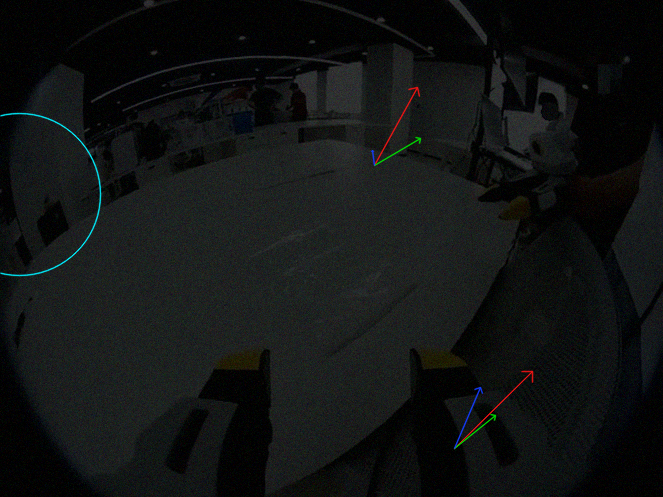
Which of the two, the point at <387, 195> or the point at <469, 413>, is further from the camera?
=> The point at <387, 195>.
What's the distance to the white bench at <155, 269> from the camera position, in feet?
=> Roughly 1.0 feet.
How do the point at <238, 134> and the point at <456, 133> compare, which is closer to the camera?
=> The point at <238, 134>.
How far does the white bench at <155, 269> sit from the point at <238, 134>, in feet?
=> Roughly 8.2 feet.
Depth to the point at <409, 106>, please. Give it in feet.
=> Roughly 13.0 feet.
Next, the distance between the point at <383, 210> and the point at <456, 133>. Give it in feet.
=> Roughly 16.3 feet.
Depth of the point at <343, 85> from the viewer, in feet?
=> Roughly 15.7 feet.
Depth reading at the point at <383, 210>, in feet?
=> Roughly 1.6 feet.
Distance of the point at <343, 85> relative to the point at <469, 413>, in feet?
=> Roughly 21.5 feet.
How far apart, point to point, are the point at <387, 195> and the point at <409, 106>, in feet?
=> Roughly 15.8 feet.
